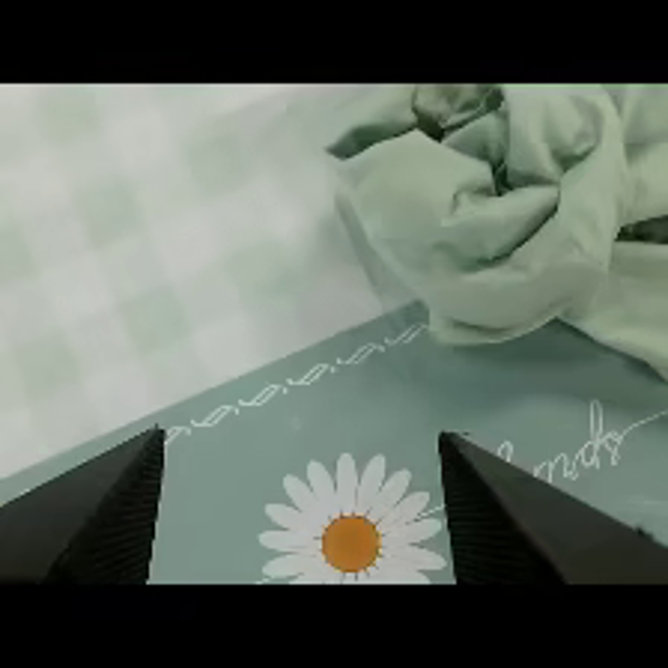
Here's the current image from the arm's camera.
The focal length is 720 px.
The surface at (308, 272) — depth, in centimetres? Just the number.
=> 48
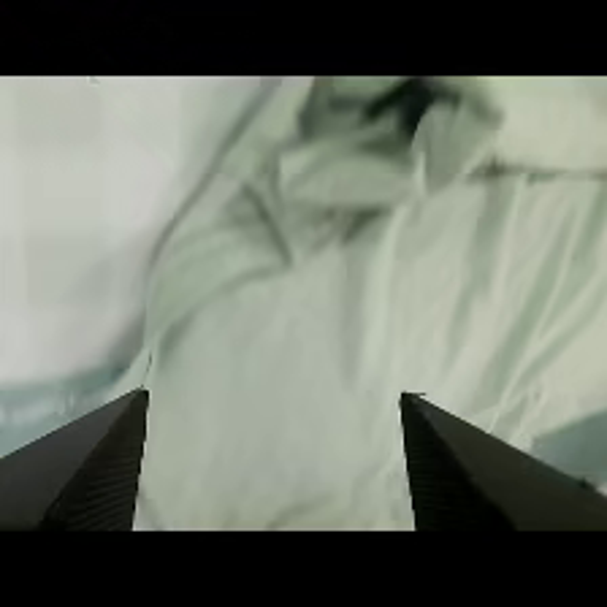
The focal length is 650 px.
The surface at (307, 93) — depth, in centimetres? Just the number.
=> 36
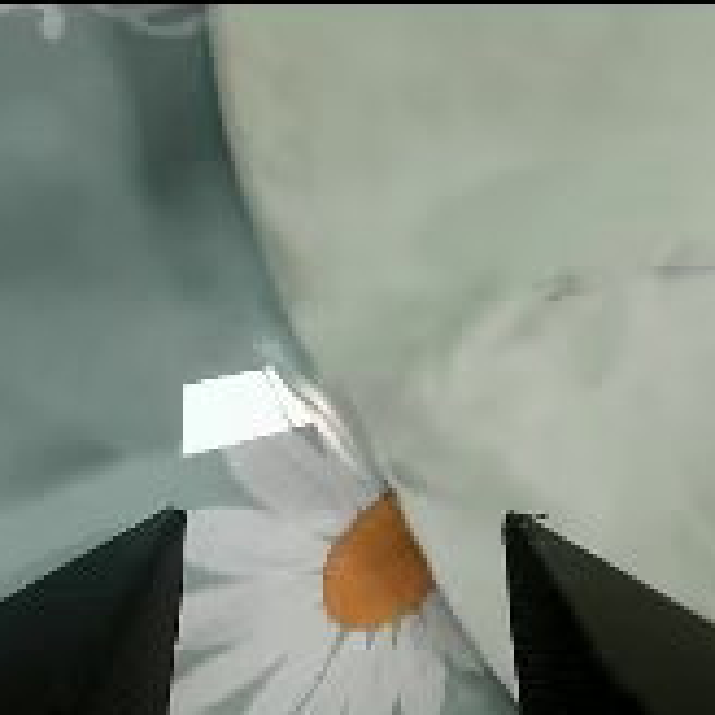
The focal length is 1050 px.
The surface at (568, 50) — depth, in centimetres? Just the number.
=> 20
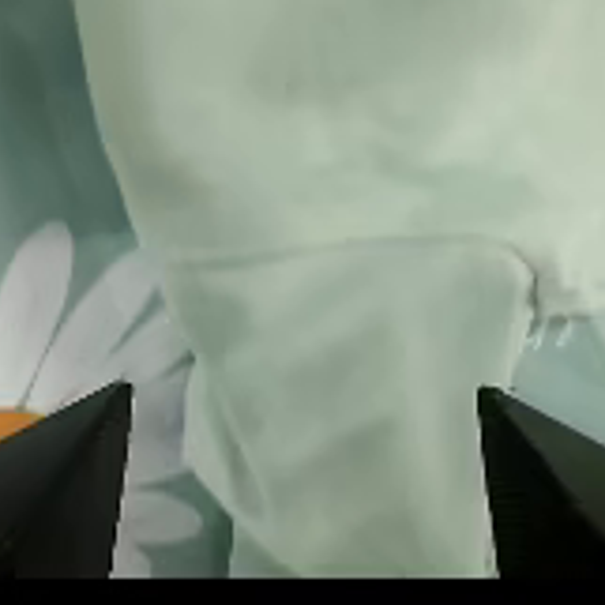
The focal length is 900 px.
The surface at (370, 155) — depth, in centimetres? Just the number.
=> 22
